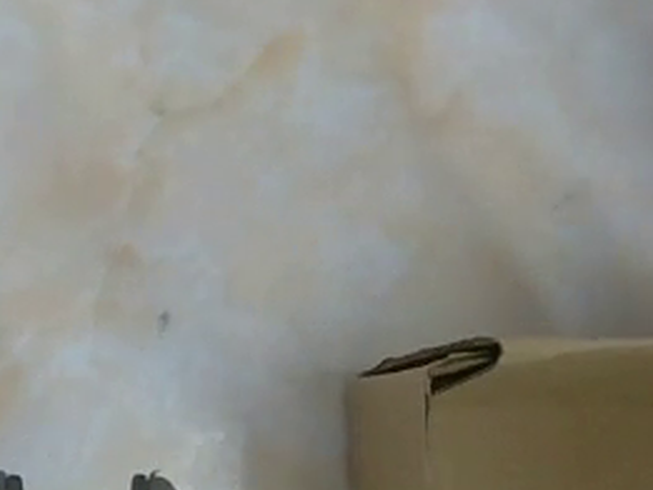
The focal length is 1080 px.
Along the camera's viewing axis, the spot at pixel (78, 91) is 9.1 inches out.
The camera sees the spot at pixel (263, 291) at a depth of 9.4 inches.
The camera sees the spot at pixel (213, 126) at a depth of 9.6 inches.
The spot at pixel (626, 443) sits 10.4 inches from the camera.
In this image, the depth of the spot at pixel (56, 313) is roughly 8.6 inches.
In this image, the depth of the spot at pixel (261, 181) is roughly 9.6 inches.
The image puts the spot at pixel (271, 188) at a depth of 9.7 inches.
